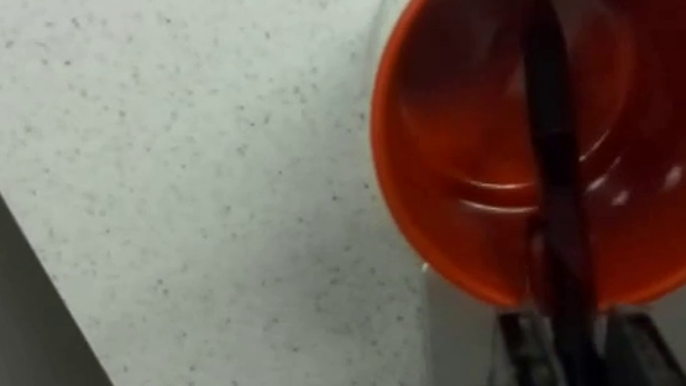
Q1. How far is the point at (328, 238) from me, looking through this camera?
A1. 28.7 cm

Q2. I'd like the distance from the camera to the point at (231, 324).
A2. 29.6 cm

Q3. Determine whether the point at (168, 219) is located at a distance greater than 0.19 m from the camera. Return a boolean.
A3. true

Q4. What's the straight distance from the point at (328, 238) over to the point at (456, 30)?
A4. 7.8 cm

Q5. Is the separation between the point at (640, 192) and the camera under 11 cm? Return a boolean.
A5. false

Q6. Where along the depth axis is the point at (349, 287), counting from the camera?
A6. 29.1 cm

